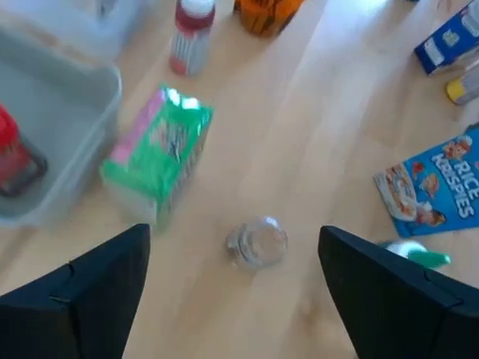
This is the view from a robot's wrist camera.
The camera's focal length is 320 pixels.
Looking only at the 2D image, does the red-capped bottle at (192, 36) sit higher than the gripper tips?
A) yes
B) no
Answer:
A) yes
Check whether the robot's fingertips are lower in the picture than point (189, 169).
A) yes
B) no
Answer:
A) yes
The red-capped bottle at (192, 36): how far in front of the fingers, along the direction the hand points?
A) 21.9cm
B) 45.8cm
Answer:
A) 21.9cm
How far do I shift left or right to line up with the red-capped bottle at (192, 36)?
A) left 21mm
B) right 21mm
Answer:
A) left 21mm
